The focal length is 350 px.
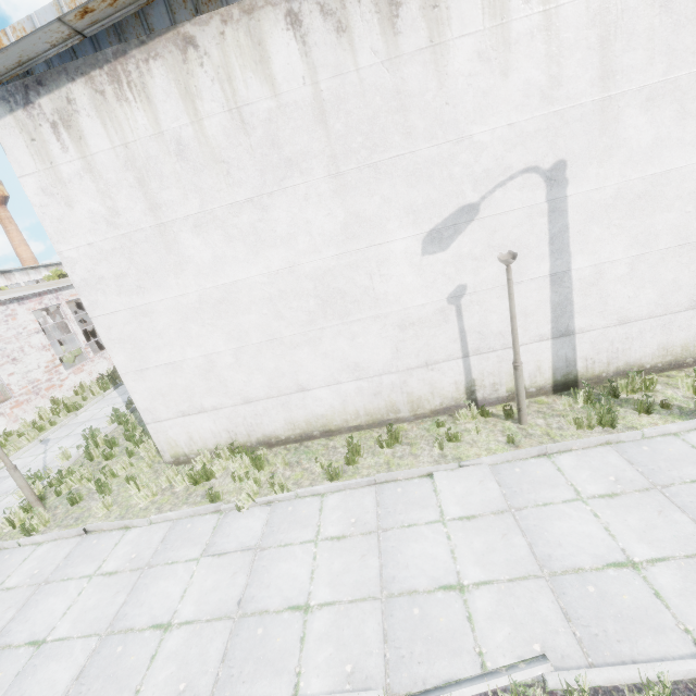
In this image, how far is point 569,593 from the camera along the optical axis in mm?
3967

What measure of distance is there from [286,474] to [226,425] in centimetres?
197

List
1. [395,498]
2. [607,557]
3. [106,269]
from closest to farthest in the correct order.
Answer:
1. [607,557]
2. [395,498]
3. [106,269]

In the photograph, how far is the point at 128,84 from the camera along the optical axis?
584 centimetres

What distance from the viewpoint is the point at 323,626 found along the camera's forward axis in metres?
4.28

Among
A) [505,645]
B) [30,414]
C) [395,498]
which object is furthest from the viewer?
[30,414]

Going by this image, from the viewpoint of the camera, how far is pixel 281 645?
4.21 m

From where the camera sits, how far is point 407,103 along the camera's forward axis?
5793 mm

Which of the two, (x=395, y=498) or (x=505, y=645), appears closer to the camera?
(x=505, y=645)

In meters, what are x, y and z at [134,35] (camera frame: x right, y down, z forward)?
(-3.44, -5.04, 5.61)

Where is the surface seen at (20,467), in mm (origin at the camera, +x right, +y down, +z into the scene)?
(-10209, 3708, 10836)

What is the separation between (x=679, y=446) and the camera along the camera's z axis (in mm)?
5457

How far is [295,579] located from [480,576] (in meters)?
2.53

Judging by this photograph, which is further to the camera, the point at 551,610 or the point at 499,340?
the point at 499,340

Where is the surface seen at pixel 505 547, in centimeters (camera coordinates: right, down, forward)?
(210, 266, 464)

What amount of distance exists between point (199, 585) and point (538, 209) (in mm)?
8376

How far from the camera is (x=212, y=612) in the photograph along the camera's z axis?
4.80m

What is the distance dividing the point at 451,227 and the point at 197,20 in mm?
5311

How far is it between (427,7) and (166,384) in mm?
8408

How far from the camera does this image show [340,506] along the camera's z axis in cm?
605

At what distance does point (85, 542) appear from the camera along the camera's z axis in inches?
269

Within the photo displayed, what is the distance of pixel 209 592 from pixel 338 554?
196cm

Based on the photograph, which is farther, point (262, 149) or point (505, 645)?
point (262, 149)
